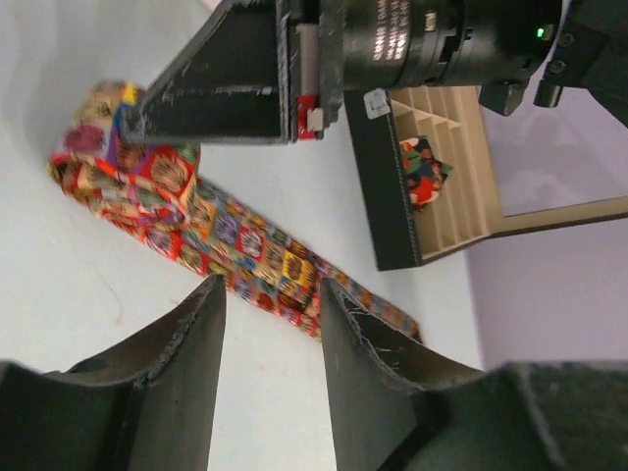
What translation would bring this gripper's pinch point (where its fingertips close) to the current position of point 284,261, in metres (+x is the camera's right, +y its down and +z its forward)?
(-0.007, 0.001, 0.161)

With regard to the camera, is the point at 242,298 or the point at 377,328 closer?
the point at 377,328

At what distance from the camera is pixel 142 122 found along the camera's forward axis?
0.19 metres

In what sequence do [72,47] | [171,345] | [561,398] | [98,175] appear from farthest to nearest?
1. [72,47]
2. [98,175]
3. [171,345]
4. [561,398]

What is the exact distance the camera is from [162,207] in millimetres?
213

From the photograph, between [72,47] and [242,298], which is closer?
[72,47]

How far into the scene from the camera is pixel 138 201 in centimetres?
20.8

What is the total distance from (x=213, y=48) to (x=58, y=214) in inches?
4.30

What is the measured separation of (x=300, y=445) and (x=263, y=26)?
0.911ft

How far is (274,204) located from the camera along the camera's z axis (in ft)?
1.09

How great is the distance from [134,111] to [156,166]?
27mm

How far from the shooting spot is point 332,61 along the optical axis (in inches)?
6.96

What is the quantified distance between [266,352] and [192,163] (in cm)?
15.1

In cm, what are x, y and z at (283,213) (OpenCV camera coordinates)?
(-2.6, -1.8, 34.0)

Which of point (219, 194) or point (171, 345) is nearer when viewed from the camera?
point (171, 345)

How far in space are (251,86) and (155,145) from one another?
56 mm

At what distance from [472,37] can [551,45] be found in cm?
3.9

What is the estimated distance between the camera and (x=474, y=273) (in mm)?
746

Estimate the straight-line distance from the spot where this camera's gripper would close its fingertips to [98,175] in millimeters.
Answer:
106

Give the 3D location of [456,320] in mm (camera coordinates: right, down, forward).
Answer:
(200, 120, 616)

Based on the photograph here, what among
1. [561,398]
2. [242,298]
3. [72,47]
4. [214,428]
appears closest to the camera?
[561,398]

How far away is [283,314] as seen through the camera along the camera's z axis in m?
0.31

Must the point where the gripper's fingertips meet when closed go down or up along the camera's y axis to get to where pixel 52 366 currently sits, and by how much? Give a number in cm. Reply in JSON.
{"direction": "down", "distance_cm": 4.2}

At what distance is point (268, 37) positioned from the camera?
7.04 inches

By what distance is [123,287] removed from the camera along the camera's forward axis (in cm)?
21.7

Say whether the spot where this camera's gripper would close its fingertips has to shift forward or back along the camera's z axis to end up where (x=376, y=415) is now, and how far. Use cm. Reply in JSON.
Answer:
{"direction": "back", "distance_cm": 7.1}

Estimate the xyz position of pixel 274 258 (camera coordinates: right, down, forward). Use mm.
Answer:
(-29, 17, 302)
